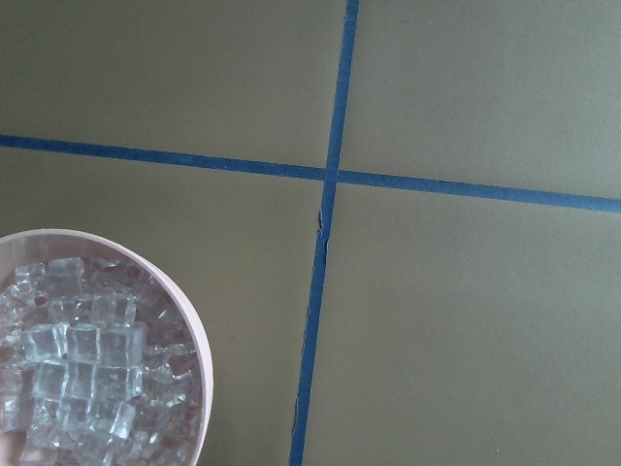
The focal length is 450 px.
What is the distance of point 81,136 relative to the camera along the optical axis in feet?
1.258

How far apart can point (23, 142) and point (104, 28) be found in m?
0.121

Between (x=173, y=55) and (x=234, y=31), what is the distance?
5.6 centimetres

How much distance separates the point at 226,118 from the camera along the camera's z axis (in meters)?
0.375

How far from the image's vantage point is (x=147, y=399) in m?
0.309

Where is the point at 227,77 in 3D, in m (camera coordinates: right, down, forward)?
(-0.071, -0.130, 0.378)

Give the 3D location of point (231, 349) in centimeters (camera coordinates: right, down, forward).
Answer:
(-6.5, 9.5, 36.2)

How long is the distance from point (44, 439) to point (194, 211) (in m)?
0.196

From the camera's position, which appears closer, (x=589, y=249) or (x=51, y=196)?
(x=589, y=249)

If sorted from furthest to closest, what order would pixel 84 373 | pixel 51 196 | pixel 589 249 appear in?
pixel 51 196, pixel 589 249, pixel 84 373

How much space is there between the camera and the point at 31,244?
29.3cm

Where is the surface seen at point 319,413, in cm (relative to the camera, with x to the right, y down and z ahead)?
(0.6, 14.4, 35.5)

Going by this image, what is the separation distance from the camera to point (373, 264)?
0.360 m

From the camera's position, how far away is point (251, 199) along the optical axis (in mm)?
370

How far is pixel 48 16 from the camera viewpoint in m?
0.393

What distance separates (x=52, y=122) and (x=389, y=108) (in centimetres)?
28.7

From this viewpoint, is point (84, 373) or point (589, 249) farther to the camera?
point (589, 249)

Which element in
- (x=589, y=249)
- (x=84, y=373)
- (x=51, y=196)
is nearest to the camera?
(x=84, y=373)

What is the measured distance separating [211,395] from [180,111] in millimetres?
231

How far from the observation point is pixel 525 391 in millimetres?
346

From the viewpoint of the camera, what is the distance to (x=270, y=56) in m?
0.376

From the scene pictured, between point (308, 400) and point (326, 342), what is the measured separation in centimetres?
4.8

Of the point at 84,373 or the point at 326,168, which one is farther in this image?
the point at 326,168
